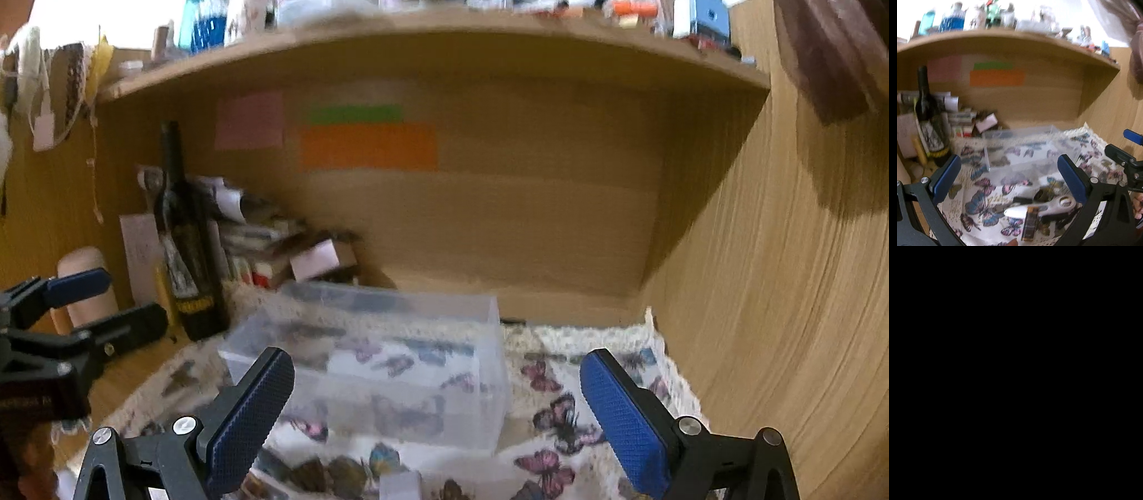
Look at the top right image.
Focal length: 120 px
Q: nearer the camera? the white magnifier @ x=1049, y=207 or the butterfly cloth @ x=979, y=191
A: the white magnifier
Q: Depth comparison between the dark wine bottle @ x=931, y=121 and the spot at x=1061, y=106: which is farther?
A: the spot at x=1061, y=106
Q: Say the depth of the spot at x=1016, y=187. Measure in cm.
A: around 25.5 centimeters
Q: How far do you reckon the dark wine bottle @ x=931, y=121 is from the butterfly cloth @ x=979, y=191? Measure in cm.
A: around 20.4 centimeters
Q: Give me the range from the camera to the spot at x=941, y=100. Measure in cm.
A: around 26.5 centimeters
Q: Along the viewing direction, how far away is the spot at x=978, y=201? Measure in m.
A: around 0.203 meters
